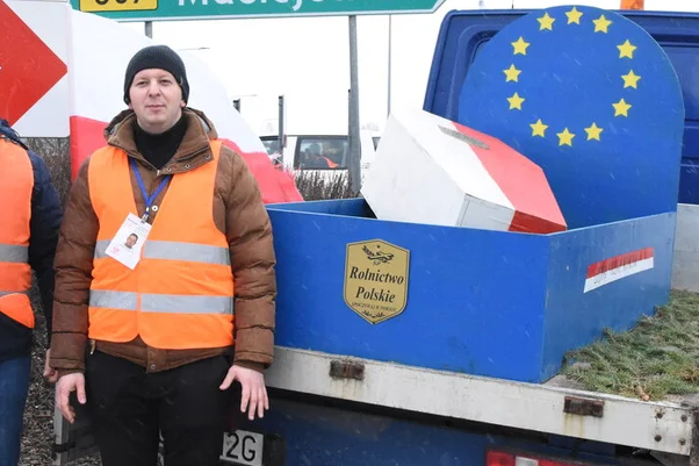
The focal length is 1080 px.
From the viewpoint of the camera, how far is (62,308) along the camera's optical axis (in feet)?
11.3

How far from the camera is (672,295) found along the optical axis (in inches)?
200

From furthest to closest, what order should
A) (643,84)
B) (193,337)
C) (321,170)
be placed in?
(321,170), (643,84), (193,337)

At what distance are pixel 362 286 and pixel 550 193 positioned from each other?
1.31 meters

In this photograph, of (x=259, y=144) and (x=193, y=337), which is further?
(x=259, y=144)

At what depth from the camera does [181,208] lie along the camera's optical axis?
3362mm

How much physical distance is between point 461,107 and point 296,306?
184 centimetres

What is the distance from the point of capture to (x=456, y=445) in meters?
3.52

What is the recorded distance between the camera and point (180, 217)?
11.0 feet

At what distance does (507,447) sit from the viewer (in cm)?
340

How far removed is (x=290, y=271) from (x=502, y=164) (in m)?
1.14

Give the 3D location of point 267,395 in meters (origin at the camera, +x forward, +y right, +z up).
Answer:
(3.66, -0.28, -0.55)

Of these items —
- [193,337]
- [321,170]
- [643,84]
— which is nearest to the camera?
[193,337]

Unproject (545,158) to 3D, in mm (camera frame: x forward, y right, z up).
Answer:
(4918, 882, 337)

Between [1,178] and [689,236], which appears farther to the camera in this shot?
[689,236]

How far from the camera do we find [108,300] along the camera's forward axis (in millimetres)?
3389

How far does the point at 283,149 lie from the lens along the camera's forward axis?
2254 centimetres

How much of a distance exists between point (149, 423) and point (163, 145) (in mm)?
906

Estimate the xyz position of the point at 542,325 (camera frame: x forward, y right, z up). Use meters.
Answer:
(3.14, 0.55, -0.26)

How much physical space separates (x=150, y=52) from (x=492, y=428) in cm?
162

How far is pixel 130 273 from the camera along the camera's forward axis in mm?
3353

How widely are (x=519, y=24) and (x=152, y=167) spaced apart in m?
2.23
